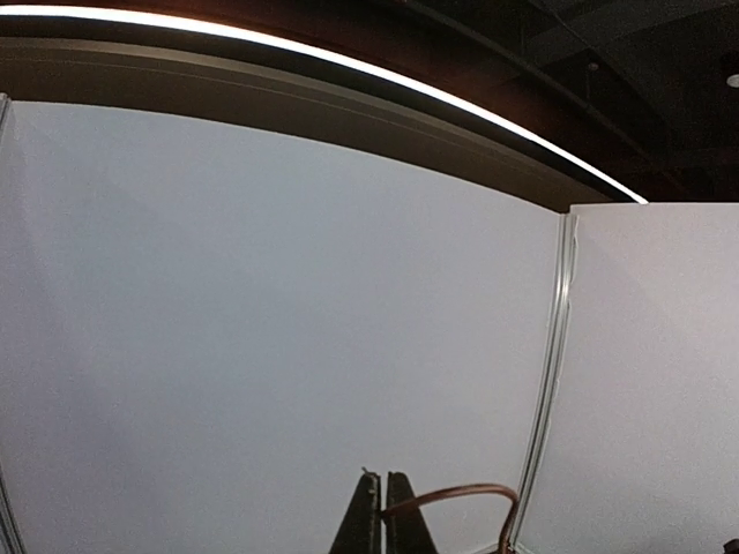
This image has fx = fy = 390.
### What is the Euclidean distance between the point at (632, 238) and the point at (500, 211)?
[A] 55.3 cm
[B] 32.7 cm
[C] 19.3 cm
[B] 32.7 cm

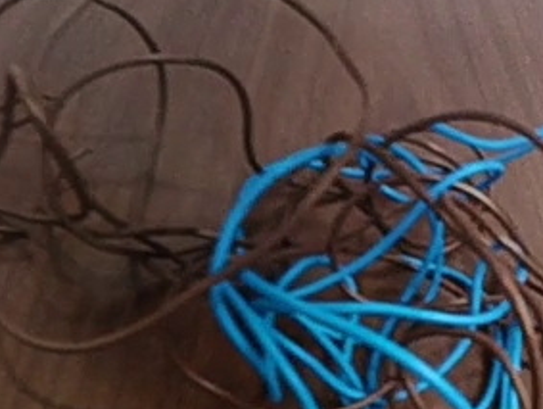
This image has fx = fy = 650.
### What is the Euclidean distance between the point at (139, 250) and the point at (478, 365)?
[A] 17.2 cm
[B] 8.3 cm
[B] 8.3 cm

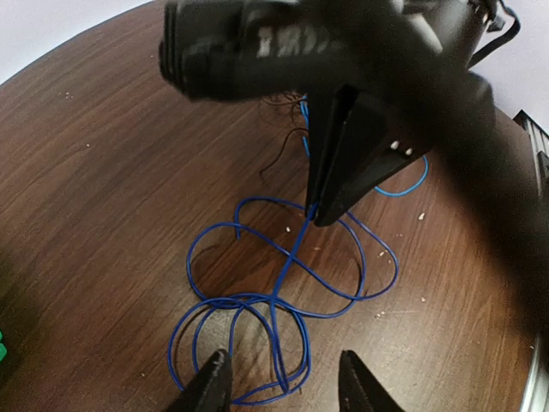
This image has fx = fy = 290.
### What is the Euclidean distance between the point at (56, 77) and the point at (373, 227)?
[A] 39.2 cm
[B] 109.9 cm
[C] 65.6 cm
[A] 39.2 cm

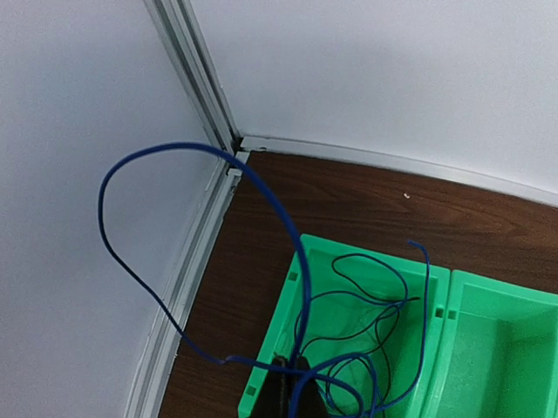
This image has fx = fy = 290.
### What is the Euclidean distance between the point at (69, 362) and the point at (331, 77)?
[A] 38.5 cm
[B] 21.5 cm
[A] 38.5 cm

